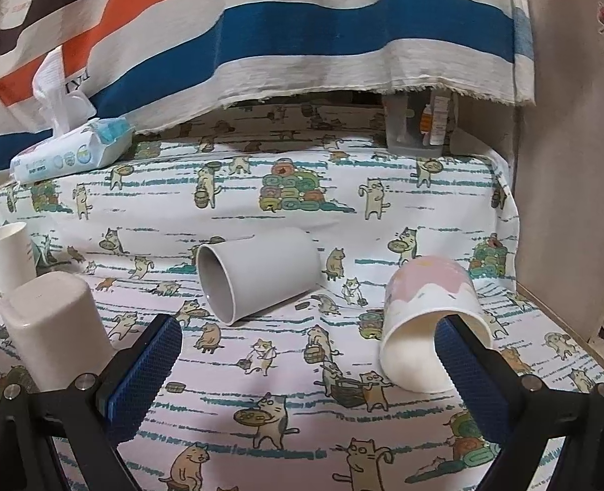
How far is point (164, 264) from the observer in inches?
15.59

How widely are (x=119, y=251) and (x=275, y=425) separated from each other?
320 mm

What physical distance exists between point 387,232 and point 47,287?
14.17 inches

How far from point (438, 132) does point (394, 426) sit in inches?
12.44

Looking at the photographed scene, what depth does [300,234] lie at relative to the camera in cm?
32.8

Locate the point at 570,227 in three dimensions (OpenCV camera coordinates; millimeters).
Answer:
(295, -15, 241)

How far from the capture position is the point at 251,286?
271mm

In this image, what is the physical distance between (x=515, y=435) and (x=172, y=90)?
0.46m

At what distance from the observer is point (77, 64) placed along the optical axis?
13.78 inches

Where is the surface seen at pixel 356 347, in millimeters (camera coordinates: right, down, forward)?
(49, 93, 266)

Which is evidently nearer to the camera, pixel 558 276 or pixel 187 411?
pixel 187 411

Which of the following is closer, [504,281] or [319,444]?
[319,444]

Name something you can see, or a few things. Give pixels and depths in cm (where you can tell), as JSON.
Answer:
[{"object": "pink-and-white cup", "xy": [431, 320]}, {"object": "grey cup", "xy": [258, 280], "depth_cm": 27.7}]

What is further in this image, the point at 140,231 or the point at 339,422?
the point at 140,231

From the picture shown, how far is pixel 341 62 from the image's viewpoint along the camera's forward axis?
323 mm

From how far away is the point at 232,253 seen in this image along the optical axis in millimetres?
274

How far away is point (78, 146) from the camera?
12.68 inches

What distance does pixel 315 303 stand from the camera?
324 mm
